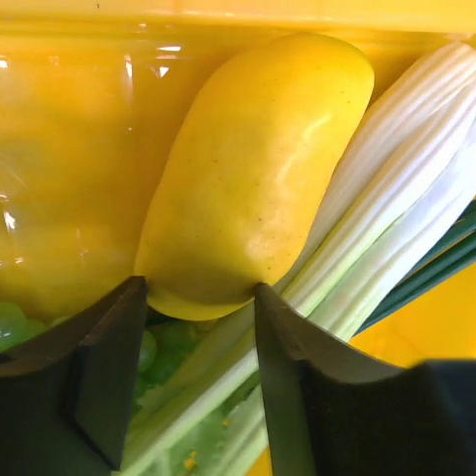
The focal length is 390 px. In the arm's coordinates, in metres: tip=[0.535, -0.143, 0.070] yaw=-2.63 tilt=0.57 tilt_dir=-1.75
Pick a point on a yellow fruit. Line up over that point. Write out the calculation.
Yellow fruit: at (267, 129)
Where the gripper would land: (197, 291)
Offset right in the image ≈ 0.021 m
Offset up in the image ≈ 0.060 m
Image right, in the arm's axes = (cos(yaw), sin(yaw)) = (cos(-2.63), sin(-2.63)) = (-0.872, -0.490)
Image up, in the arm's axes = (-sin(yaw), cos(yaw)) = (0.490, -0.872)
Move = offset right × image right + offset up × image up = 0.021 × (-0.872, -0.490) + 0.060 × (0.490, -0.872) = (0.011, -0.063) m
Target = tip + move = (0.535, -0.143) + (0.011, -0.063) = (0.546, -0.206) m
Length of the move = √(0.011² + (-0.063)²) = 0.064 m
Lined up before moving (within 0.02 m)? 0.064 ≥ 0.02, so no
